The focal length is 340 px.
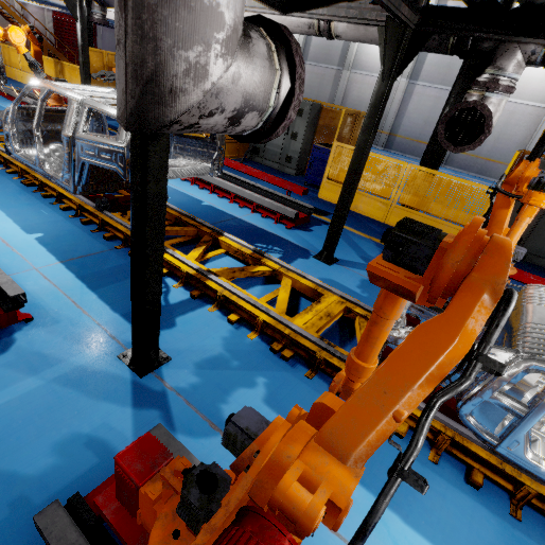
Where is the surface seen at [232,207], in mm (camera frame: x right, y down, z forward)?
(-911, -1433, 7650)

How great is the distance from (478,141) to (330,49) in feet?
79.4

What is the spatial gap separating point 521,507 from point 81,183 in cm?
633

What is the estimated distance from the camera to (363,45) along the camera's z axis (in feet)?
76.2

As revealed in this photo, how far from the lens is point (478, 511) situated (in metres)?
2.66

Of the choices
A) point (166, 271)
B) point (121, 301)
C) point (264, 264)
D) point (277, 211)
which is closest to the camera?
point (121, 301)

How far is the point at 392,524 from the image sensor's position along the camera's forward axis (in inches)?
95.0

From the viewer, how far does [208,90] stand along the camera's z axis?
1.37 m

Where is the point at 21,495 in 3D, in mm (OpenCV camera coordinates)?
(-1613, 1436, 2005)

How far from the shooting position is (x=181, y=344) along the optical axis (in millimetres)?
3531

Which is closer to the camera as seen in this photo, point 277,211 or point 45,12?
point 277,211

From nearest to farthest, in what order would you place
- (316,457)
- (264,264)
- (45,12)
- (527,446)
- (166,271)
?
(316,457) → (527,446) → (166,271) → (264,264) → (45,12)

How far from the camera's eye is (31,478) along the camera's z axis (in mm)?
2100

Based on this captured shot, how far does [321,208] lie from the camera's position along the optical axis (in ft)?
29.6

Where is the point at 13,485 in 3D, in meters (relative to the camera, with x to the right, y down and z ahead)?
(-1.70, 1.39, 2.04)

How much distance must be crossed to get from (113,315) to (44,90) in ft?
12.9

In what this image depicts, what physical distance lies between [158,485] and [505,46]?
5637mm

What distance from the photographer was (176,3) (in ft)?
3.90

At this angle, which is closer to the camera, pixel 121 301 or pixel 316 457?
pixel 316 457

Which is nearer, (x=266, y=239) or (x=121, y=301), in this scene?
(x=121, y=301)

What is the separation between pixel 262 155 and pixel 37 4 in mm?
24839

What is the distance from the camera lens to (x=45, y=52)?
26958mm

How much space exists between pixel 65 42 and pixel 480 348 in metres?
40.2
